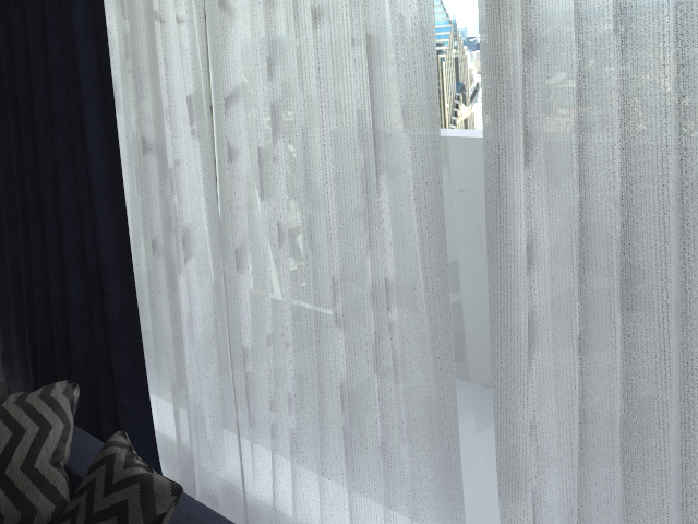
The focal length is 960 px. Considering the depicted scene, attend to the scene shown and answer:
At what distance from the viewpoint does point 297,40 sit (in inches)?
110

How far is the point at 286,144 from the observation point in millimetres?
2933

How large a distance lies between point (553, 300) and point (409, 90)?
0.68m

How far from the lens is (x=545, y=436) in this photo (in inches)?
88.4

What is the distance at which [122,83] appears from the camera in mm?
3731

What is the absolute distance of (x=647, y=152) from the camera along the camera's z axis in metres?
1.91

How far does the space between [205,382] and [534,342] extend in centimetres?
170

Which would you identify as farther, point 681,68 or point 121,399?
point 121,399

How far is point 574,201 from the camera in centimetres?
213

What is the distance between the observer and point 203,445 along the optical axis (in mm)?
3732

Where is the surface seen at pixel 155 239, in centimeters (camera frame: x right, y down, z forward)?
(-73, -9, 366)

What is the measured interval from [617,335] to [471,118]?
27.5 inches

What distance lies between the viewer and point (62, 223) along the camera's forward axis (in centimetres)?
412

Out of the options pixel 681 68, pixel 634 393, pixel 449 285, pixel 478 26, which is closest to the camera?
pixel 681 68

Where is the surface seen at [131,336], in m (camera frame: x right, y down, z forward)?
(-0.87, 0.30, 3.93)

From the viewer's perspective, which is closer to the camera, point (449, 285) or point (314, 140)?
point (449, 285)

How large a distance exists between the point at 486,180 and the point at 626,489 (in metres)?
0.74

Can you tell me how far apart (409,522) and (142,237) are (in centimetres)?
159

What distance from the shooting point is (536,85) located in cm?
204

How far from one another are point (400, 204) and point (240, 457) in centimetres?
135

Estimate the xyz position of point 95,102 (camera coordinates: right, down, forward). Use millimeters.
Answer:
(-1010, -635, 3801)

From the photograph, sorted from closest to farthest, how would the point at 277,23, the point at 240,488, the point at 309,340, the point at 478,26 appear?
the point at 478,26 → the point at 277,23 → the point at 309,340 → the point at 240,488
